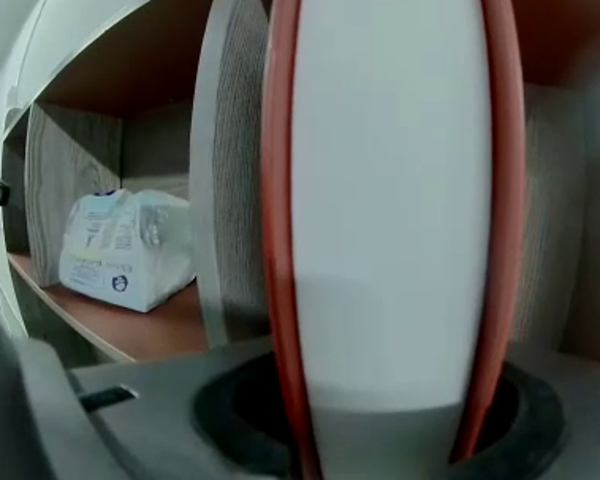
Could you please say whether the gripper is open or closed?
I'm sorry, but it isn't clear from this photo whether the gripper is open or closed.
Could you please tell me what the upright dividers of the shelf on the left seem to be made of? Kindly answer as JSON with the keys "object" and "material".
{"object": "shelf dividers", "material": "wood or wood-effect board"}
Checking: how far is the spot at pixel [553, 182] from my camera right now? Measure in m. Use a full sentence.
The estimated depth of the spot at pixel [553, 182] from the camera is 0.121 meters.
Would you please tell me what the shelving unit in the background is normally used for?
It is normally used for storing or displaying items.
